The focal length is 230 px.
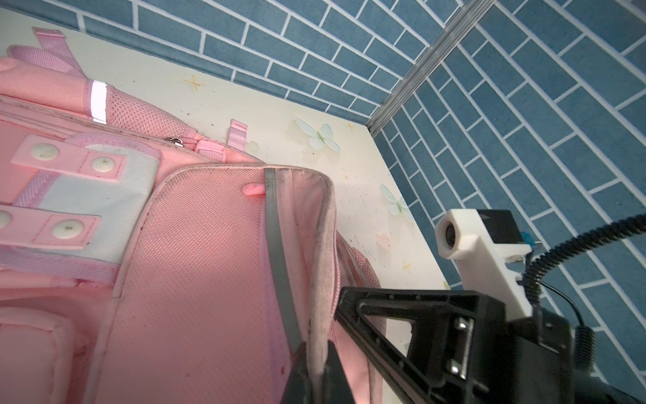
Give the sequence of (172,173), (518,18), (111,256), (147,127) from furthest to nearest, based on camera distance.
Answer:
(518,18)
(147,127)
(172,173)
(111,256)

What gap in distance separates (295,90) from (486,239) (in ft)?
1.632

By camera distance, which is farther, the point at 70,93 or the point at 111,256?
the point at 70,93

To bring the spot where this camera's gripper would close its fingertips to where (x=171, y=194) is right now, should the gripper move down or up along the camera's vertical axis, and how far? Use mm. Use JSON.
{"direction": "up", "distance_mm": 66}

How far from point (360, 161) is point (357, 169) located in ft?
0.097

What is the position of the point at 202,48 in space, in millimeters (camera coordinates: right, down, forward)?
(-198, -271, 393)

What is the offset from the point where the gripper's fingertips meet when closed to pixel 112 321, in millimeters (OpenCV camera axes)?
(-118, 7, 35)

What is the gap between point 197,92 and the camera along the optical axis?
0.362 m

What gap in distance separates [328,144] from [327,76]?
154 millimetres

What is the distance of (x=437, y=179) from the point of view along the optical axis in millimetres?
560

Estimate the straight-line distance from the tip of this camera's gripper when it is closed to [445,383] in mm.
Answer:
69

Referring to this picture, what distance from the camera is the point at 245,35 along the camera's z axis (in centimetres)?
39.9

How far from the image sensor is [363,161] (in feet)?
1.803

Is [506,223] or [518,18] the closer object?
[506,223]

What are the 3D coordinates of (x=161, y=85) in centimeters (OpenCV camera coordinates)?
(-22.6, -17.9, 33.1)

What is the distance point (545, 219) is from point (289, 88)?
1.853 ft

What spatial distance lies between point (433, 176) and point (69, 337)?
63.5cm

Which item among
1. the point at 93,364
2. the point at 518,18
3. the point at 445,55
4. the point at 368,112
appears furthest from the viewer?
the point at 368,112

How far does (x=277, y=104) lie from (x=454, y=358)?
47.6cm

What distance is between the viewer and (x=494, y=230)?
0.491ft

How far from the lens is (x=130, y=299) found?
0.453ft

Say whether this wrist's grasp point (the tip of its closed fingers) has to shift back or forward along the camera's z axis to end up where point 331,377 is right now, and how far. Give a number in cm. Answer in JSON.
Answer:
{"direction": "back", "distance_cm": 2.5}

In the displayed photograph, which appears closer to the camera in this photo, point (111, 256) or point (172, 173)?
point (111, 256)

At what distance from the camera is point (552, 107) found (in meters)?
0.405

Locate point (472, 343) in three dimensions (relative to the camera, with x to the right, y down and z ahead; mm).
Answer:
(75, 58, 108)

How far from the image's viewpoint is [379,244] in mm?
435

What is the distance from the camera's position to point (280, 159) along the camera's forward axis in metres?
0.395
